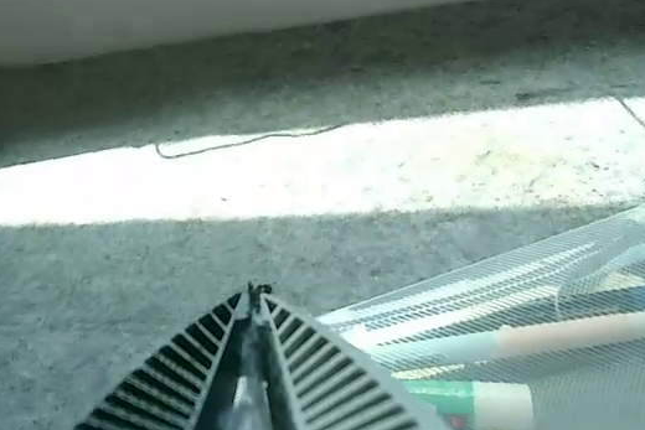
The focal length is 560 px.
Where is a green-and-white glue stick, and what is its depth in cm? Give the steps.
Position in the image: (485, 407)
Edges: (467, 429), (471, 381)
Span in pixels = √((471 − 467)² + (429 − 381)²) = 48 px
Physical span ≈ 1.8 cm
Distance from the camera = focal length × physical span ÷ span in pixels = 560 × 1.8 ÷ 48 = 21.0 cm
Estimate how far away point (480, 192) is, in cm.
31.4
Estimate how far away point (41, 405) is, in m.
0.282
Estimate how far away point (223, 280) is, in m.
0.311
